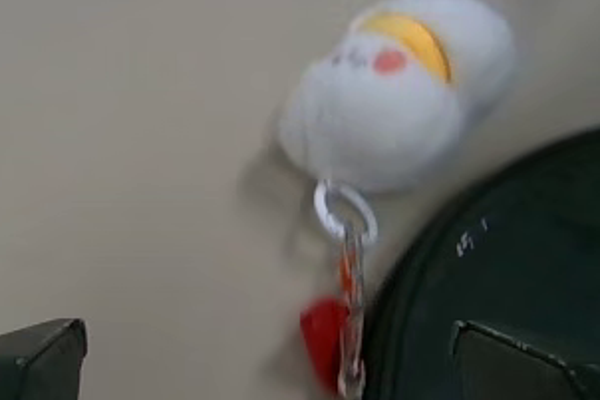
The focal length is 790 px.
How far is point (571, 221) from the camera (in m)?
0.191
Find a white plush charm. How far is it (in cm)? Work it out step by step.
Position in the image: (418, 70)
Opposite edges: (313, 174), (483, 4)
Size in the image = sqrt((483 - 313)^2 + (174 - 4)^2) = 240 px
Physical size ≈ 6.6 cm
Distance = focal length * physical size / size in the image = 790 * 6.6 / 240 = 21.7 cm
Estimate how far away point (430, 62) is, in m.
0.201
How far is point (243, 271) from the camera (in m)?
0.215
